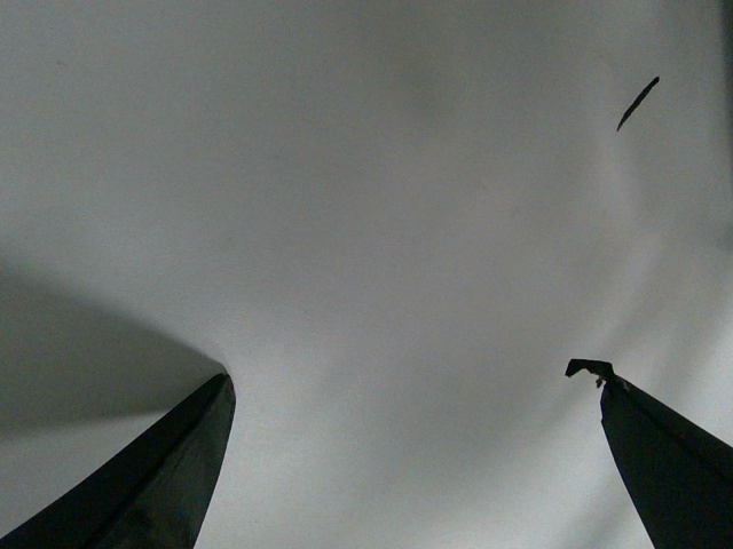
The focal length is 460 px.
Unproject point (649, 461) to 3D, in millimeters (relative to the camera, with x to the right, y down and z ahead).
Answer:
(52, 33, 84)

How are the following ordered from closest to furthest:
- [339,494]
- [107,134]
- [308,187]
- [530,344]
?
1. [107,134]
2. [308,187]
3. [339,494]
4. [530,344]

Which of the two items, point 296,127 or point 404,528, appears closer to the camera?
point 296,127

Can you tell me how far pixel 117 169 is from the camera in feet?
0.257

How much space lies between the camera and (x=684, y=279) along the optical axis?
232mm

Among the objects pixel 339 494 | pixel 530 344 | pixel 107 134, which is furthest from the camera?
pixel 530 344

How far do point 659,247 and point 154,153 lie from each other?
0.208 metres

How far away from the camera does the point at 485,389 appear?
0.517ft

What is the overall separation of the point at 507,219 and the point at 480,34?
0.051m

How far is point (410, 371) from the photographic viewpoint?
132mm

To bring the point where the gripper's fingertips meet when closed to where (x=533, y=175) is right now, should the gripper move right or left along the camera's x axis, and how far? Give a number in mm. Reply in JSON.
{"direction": "right", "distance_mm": 41}

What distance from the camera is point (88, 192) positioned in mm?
77

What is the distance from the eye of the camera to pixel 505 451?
179mm

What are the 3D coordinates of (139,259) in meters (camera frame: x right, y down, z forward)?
(-0.042, -0.004, 0.084)

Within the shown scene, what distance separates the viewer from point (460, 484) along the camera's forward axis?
16.8cm

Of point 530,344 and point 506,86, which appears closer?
point 506,86

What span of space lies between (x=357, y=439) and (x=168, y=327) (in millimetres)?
63

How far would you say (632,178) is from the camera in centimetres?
17.0

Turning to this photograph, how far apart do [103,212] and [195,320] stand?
0.089 ft

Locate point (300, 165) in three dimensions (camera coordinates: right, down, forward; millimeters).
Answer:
(-14, -24, 95)

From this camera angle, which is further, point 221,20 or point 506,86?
point 506,86

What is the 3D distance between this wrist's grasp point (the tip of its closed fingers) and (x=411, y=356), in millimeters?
29

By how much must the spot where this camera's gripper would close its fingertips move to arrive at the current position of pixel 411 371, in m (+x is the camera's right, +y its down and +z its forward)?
(0.004, 0.005, 0.030)

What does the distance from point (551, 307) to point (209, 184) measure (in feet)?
0.424

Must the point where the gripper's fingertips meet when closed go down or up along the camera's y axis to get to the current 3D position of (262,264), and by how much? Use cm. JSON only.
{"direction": "up", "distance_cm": 2.5}

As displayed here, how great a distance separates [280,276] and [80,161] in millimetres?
42

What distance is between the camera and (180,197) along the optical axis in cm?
8.5
